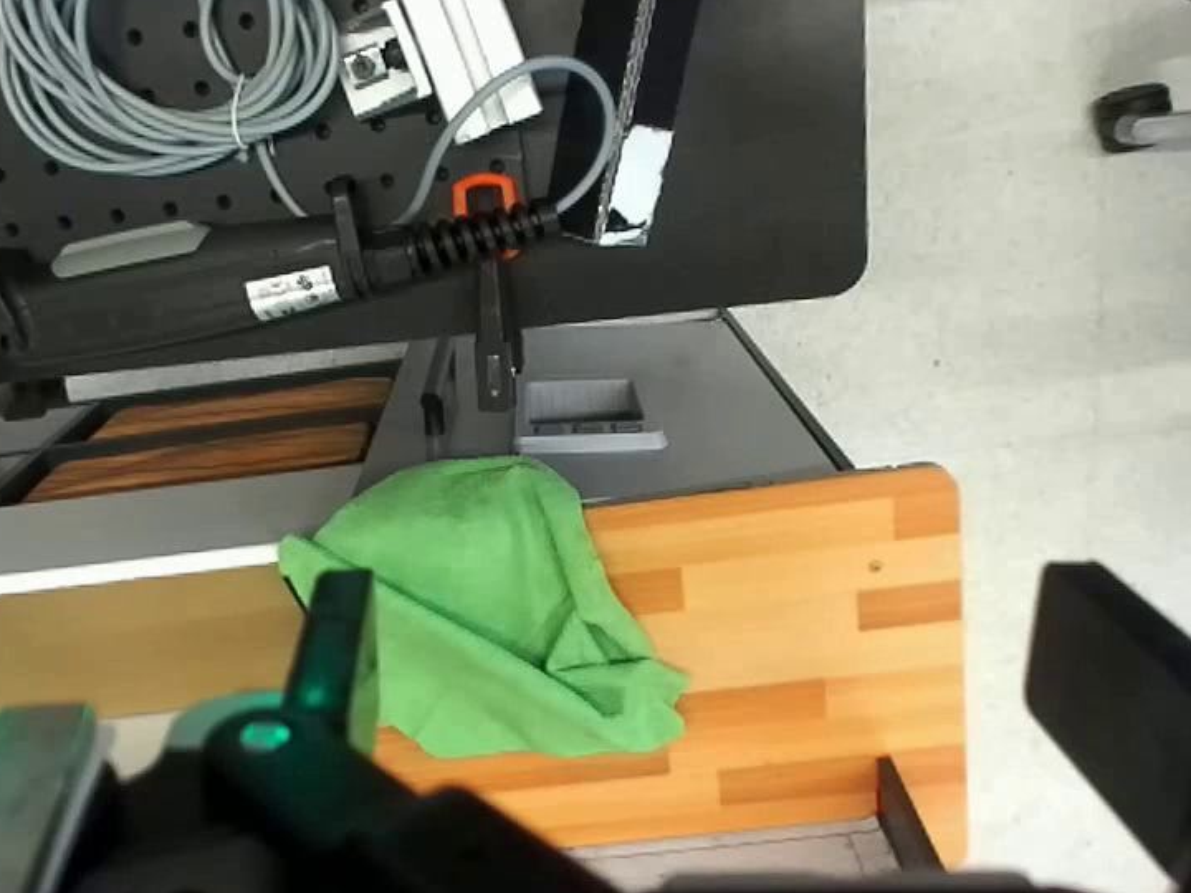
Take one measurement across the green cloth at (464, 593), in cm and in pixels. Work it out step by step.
True size ≈ 20.5 cm
Endpoints: (396, 475), (558, 754)
Size in pixels = √((558 − 396)² + (754 − 475)²) = 323 px
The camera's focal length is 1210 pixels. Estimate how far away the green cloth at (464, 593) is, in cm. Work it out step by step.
Depth = focal length × true size ÷ size in pixels = 1210 × 20.5 ÷ 323 = 76.8 cm
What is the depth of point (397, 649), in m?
0.763
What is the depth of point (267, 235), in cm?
53.6
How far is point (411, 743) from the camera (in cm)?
79.4
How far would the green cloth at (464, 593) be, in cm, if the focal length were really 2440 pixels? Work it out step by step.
Depth = focal length × true size ÷ size in pixels = 2440 × 20.5 ÷ 323 = 154.9 cm
